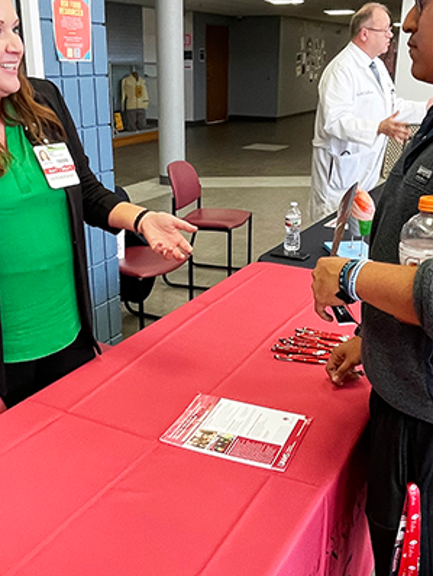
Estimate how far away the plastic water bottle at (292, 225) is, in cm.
254.1
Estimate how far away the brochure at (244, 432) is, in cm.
126.1
